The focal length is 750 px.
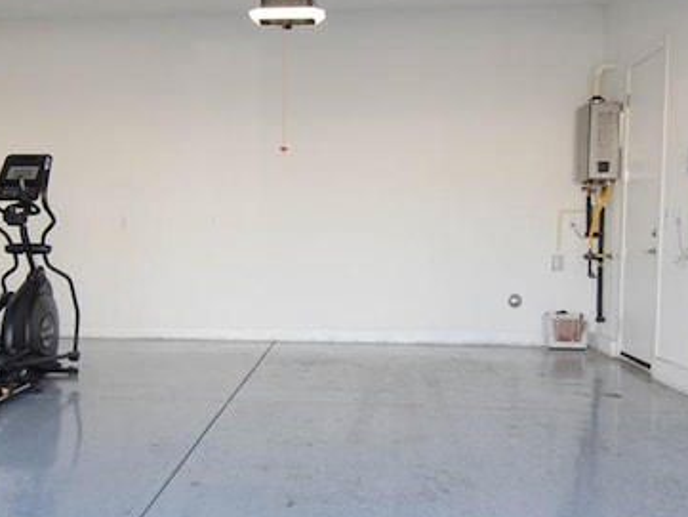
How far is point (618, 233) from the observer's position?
673 cm

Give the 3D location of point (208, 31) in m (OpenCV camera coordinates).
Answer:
(-1.31, -2.18, 7.25)

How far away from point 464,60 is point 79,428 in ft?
16.1

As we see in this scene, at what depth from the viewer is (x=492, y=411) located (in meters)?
4.72

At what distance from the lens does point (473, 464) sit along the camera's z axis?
3.67m

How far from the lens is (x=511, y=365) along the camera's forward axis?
6.25 meters

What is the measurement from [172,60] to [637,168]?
4294mm

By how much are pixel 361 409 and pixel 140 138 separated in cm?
394

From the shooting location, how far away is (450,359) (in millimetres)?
6476

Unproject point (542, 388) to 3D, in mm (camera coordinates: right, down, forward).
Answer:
(1381, 914, 5396)

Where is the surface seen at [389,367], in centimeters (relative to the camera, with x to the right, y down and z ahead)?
(36, 88, 609)

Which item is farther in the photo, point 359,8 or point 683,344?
point 359,8

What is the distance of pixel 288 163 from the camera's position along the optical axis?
286 inches

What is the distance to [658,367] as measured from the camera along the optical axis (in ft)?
18.8

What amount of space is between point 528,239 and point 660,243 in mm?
1568

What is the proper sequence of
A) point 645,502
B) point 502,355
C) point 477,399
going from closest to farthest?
point 645,502 → point 477,399 → point 502,355

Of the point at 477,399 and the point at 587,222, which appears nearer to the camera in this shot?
the point at 477,399

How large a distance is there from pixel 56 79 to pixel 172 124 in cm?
126

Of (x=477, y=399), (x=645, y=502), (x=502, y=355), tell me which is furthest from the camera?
(x=502, y=355)

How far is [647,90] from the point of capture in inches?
242

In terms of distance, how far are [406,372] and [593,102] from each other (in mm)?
2882

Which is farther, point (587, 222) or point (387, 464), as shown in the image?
point (587, 222)

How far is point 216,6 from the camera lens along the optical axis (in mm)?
6989
